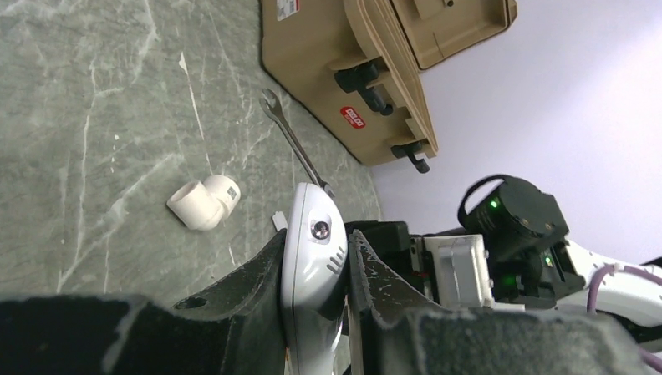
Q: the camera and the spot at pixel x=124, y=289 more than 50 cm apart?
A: No.
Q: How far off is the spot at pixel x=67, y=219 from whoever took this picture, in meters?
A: Around 0.241 m.
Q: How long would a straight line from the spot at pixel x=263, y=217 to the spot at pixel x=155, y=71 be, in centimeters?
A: Around 19.7 cm.
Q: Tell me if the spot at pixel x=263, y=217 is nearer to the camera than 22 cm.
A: No.
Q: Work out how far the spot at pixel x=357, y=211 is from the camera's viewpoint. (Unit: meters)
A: Around 0.741 m.
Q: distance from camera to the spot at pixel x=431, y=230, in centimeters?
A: Around 89.6 cm.
